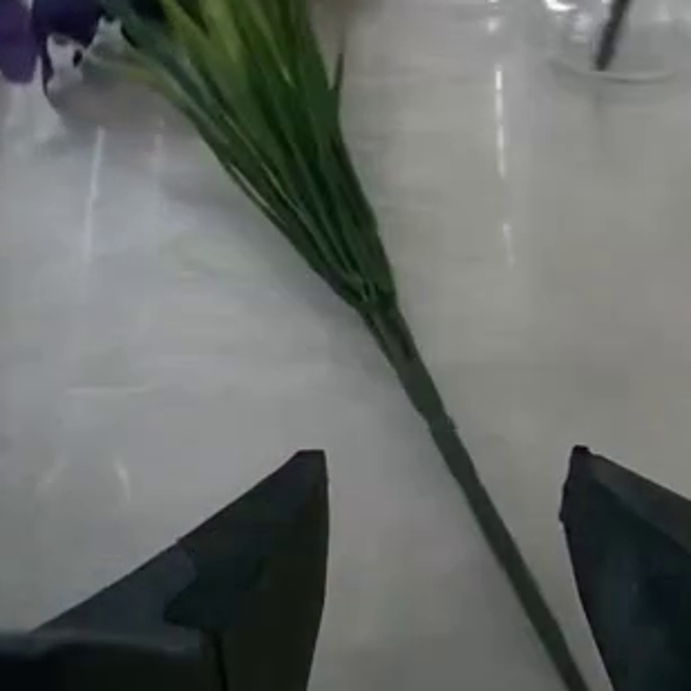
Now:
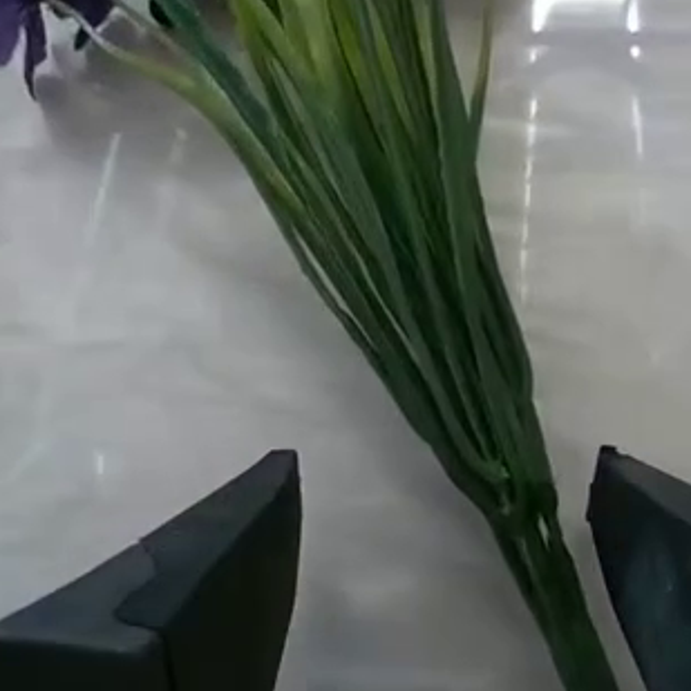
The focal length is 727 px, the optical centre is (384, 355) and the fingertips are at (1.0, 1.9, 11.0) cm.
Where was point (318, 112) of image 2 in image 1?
[237, 91]
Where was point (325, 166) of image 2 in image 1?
[243, 122]
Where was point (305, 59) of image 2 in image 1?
[222, 55]
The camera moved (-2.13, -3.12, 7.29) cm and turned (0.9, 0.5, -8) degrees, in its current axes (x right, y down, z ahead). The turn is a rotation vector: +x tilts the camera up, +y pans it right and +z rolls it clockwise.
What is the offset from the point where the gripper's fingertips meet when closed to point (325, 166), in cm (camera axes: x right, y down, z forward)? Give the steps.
In image 1: (243, 122)
Lens distortion: small
Corrected for the turn = (243, 122) rotated by (-0.9, -0.5, 8) degrees = (270, 116)
Shift in x = 270 - 325 = -55 px
Pixels from centre = 270 - 384 = -114 px
Depth = (focal length * move right - pixels from centre * move ahead) / shift = (727 * (-2.13) - (-114) * 7.29) / (-55) = (-1548.51 - (-831.06)) / (-55) = -717.45 / (-55) = 13.0 cm
Right of the camera = (x - centre x) * depth / focal length = (325 - 384) * 13.0 / 727 = -1.1 cm
Down from the camera = (y - centre y) * depth / focal length = (166 - 355) * 13.0 / 727 = -3.4 cm
Offset = (right, down, depth) - fingertips = (-1.1, -3.4, 13.0) - (1.0, 1.9, 11.0) = (-2.1, -5.3, 2.0) cm
Between the fingers? no
